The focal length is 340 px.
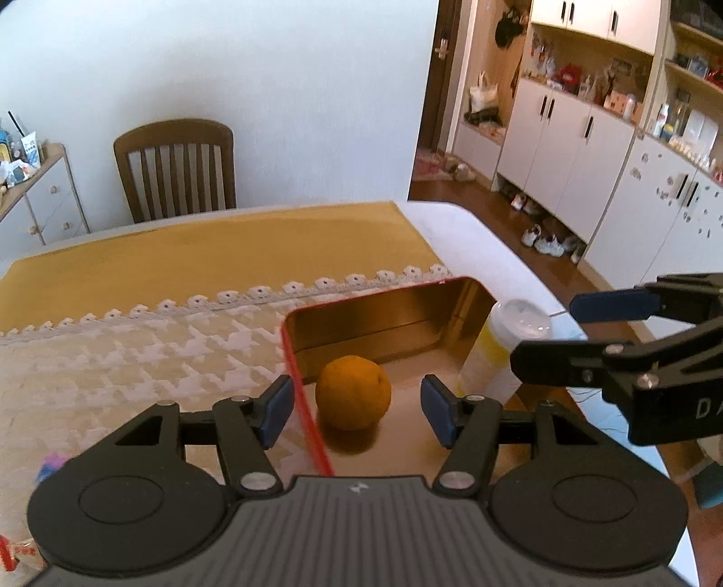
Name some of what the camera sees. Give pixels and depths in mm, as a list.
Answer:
- red tin box (389,300): 284 mm
- orange (353,392): 215 mm
- yellow runner (217,244): 403 mm

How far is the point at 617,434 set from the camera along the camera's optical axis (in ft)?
0.824

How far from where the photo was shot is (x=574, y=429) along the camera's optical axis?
0.073 metres

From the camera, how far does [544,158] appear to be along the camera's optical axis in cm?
184.1

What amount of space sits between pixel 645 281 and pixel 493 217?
1124mm

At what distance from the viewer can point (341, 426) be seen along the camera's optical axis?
0.223 metres

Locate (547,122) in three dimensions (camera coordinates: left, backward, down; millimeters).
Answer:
(-1236, -1722, -1162)

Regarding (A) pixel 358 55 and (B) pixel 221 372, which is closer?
(B) pixel 221 372

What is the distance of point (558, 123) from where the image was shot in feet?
5.387

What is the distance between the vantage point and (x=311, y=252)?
15.93 inches

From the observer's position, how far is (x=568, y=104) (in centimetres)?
152.0

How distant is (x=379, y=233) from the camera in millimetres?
450

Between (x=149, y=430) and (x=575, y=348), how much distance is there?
139 mm

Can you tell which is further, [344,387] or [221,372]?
[221,372]

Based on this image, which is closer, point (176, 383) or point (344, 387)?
point (344, 387)

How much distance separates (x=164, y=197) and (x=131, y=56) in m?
0.514

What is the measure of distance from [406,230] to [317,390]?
300 mm

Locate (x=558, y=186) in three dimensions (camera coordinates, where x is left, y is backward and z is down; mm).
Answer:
(-1285, -1801, -732)
